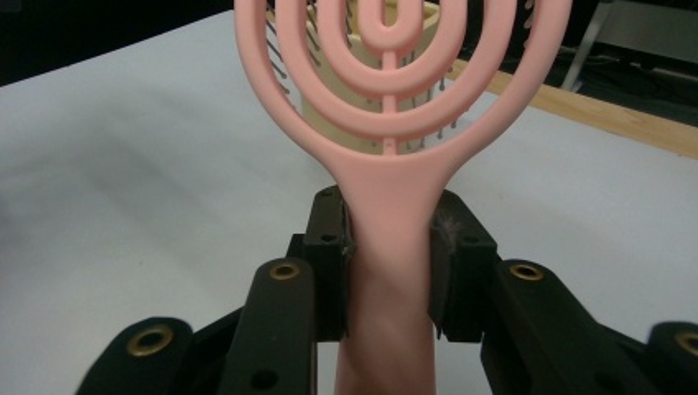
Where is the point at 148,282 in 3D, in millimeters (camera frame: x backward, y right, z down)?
(-220, -123, 53)

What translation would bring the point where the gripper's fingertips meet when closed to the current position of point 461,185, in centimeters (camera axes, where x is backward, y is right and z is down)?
(-16.4, 7.9, -1.6)

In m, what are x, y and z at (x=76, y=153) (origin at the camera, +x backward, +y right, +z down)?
(-0.312, -0.239, -0.038)

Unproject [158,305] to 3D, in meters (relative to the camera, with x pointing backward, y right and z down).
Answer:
(-0.209, -0.112, 0.064)

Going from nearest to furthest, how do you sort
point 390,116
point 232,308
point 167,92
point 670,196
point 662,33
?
point 390,116, point 232,308, point 670,196, point 167,92, point 662,33

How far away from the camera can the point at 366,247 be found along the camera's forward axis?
7.4cm

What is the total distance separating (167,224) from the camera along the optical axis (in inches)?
9.94

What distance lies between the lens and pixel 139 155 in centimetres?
30.9

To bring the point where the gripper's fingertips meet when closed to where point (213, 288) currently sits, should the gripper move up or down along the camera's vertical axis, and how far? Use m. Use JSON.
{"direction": "down", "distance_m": 0.049}

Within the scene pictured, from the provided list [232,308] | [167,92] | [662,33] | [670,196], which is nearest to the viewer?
[232,308]

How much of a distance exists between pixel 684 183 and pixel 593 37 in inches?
55.16

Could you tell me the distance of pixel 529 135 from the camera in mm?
322

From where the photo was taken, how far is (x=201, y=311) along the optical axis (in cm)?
20.5

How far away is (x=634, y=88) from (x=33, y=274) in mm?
2089

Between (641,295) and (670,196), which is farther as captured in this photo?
(670,196)

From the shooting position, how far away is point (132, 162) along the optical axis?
30.3 cm

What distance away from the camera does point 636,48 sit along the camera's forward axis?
4.338ft

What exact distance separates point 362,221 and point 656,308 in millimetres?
222

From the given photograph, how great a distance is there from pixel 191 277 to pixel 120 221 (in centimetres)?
8.1

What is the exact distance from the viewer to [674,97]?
1529 millimetres

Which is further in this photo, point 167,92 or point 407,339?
point 167,92

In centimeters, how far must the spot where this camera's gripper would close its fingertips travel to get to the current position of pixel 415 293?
4.2

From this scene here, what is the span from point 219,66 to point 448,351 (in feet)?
1.295

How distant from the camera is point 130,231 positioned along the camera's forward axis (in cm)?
24.9

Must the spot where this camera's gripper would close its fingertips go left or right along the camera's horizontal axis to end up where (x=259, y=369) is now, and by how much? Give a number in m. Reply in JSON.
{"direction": "left", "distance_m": 0.021}

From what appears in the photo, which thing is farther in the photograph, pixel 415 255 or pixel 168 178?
pixel 168 178

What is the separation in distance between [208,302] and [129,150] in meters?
0.184
